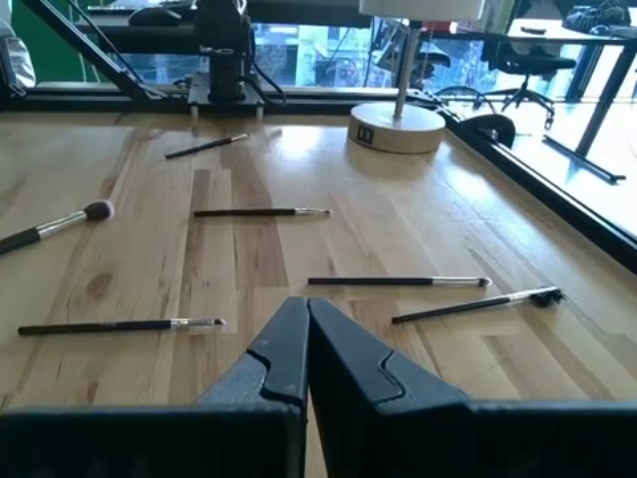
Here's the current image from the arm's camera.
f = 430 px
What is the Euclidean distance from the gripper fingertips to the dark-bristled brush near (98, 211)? 36.1 cm
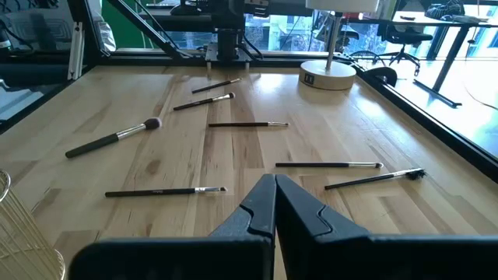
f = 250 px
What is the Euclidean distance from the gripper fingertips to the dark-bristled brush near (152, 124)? 36.1 cm
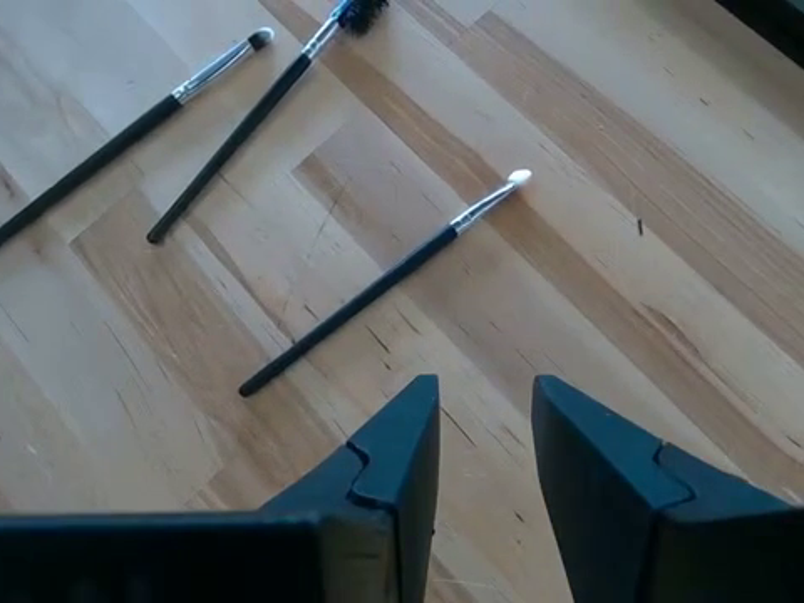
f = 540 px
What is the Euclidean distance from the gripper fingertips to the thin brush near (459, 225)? 12.2 cm
